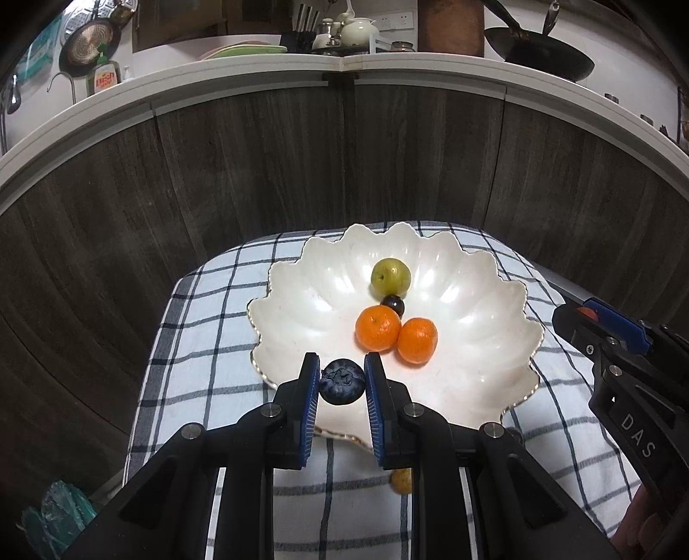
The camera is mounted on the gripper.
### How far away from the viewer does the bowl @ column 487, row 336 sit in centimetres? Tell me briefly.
The camera is 25.8 cm from the bowl @ column 487, row 336.

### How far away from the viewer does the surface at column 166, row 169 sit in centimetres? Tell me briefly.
The camera is 32.6 cm from the surface at column 166, row 169.

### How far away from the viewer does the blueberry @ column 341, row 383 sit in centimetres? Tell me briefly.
The camera is 10.9 cm from the blueberry @ column 341, row 383.

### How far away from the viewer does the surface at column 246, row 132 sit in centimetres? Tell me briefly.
The camera is 40.7 cm from the surface at column 246, row 132.

